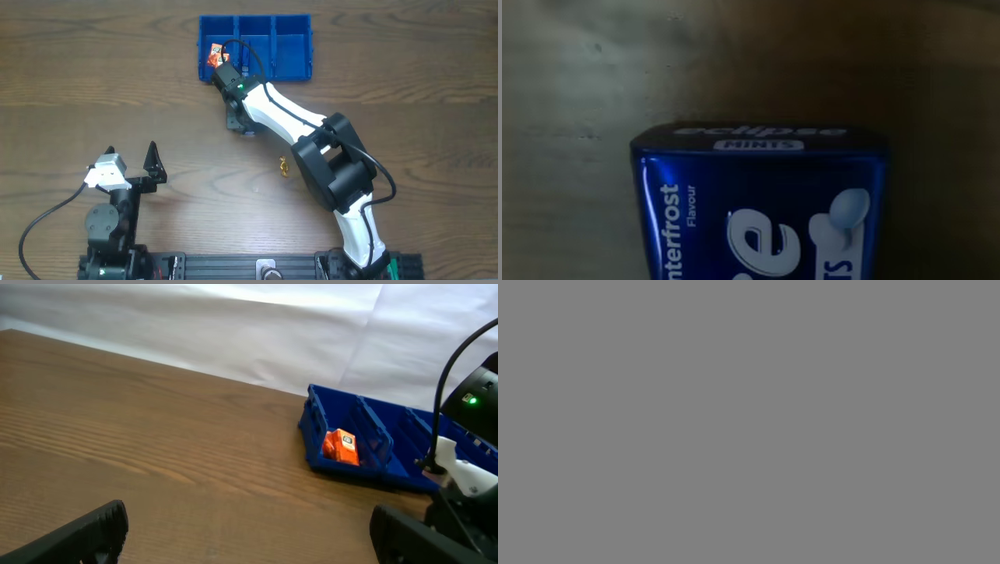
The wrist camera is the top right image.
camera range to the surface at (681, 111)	0.09 m.
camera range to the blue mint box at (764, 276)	0.07 m.
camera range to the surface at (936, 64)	0.08 m.
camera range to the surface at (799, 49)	0.08 m.
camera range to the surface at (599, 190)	0.09 m.
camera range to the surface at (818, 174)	0.06 m.
